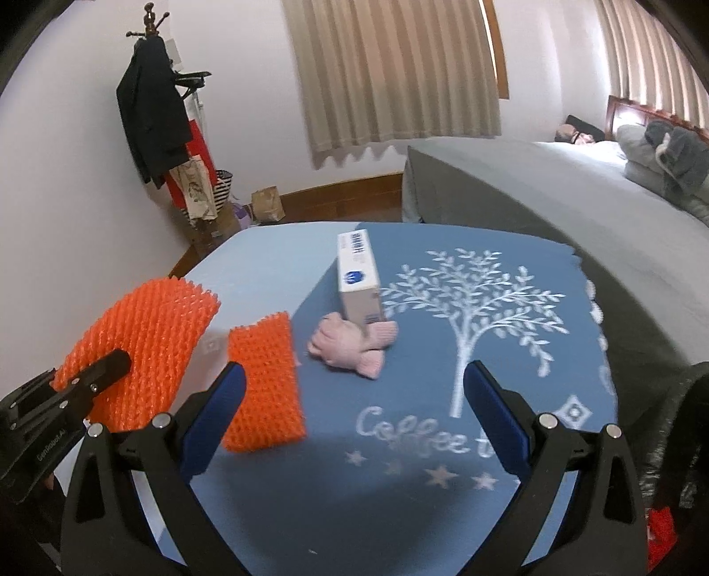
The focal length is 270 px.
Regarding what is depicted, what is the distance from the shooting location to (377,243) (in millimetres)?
365

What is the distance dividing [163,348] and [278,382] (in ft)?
0.30

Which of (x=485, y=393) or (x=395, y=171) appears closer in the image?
(x=485, y=393)

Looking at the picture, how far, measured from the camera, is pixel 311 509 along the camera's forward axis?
0.418 feet

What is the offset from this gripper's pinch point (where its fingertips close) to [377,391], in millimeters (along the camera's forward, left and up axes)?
(65, -14, -38)

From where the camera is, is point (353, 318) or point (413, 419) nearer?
point (413, 419)

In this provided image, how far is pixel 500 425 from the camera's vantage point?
7.4cm

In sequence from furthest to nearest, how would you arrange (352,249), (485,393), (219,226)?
(219,226) > (352,249) > (485,393)

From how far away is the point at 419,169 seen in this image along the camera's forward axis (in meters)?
1.34

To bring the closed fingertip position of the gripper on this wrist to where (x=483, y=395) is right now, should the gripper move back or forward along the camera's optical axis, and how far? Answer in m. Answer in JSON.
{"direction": "back", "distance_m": 0.040}

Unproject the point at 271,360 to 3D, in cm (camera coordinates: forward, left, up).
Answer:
(21.7, 7.1, -5.8)

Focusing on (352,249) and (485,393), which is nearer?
(485,393)

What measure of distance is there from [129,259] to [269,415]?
4.249 ft

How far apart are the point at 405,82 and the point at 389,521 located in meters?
2.15

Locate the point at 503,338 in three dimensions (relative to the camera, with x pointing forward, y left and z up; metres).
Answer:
(0.209, -0.127, -0.041)

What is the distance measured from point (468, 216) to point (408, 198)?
66.8 centimetres

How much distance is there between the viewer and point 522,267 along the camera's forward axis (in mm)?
280

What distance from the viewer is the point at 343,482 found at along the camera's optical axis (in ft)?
0.46

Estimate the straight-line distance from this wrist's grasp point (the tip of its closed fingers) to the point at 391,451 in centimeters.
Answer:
7.6

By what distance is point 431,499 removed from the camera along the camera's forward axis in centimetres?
12.3

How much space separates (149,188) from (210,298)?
1468 millimetres

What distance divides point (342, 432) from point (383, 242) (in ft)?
0.85

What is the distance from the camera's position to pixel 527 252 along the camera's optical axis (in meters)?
0.30

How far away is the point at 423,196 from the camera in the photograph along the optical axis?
4.575 feet

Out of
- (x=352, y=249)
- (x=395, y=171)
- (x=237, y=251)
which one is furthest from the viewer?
(x=395, y=171)

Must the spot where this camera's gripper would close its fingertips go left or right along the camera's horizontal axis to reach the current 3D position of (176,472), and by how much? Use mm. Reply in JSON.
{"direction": "left", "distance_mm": 45}

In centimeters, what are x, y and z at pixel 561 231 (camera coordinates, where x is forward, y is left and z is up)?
(46.6, -45.5, 13.4)
